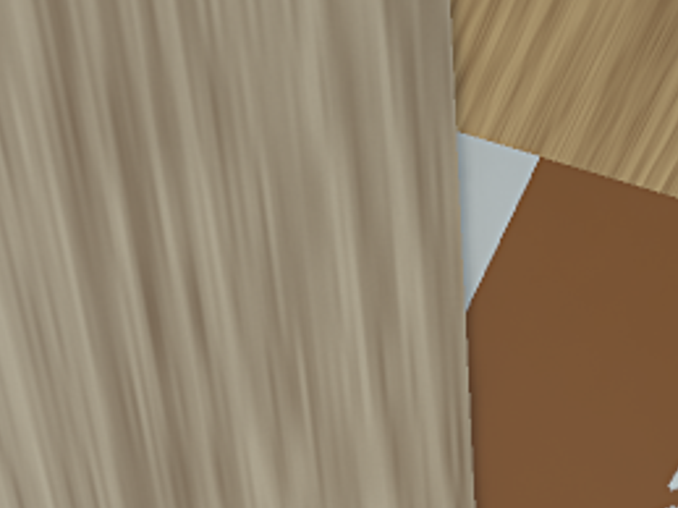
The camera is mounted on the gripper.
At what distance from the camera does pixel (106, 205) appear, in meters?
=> Roughly 0.179 m from the viewpoint.
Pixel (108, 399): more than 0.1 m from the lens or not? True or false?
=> true
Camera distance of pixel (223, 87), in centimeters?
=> 17.3 cm.
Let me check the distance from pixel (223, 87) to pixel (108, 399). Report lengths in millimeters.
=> Approximately 53 mm.
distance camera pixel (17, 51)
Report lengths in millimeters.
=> Its depth is about 167 mm.
